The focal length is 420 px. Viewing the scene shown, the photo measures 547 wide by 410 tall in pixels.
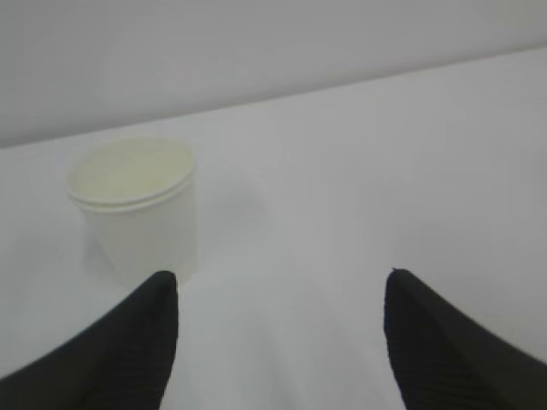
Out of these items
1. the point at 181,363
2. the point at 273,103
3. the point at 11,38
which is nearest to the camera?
the point at 181,363

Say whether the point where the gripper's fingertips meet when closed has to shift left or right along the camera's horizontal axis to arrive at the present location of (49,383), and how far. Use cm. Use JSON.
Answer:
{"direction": "left", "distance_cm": 3.8}

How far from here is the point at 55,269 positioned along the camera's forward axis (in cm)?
29.4

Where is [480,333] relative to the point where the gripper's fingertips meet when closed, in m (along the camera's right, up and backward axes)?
(0.039, 0.004, 0.037)

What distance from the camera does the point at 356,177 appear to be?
1.212 ft

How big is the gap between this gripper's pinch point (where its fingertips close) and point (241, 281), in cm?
16.2

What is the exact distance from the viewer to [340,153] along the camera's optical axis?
0.403 meters

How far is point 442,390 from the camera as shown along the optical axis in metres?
0.084

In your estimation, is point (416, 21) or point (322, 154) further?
point (416, 21)

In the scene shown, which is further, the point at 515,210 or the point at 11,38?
the point at 11,38

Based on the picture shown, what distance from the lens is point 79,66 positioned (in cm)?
43.7

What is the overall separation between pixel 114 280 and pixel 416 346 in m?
0.235

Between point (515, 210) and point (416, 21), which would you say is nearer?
point (515, 210)

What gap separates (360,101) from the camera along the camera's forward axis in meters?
0.491

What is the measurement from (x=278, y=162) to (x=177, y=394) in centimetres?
22.6

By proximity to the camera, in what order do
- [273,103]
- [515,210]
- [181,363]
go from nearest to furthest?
[181,363], [515,210], [273,103]

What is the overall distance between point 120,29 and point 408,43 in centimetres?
35.0

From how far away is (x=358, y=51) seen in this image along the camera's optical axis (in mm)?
531

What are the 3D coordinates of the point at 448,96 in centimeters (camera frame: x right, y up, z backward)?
(20.2, 10.9, -49.0)

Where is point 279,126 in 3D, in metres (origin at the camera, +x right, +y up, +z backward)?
(0.007, 0.069, -0.450)

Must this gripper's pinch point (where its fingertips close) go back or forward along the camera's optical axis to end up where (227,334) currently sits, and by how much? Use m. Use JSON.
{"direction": "forward", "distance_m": 0.126}

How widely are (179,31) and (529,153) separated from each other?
1.196 feet

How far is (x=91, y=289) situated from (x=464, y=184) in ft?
0.978

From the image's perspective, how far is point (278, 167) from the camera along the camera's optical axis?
0.387m

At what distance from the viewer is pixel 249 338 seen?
0.243 m

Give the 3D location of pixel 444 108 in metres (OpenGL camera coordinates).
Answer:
(0.188, 0.091, -0.467)

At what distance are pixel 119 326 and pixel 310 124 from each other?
1.263 ft
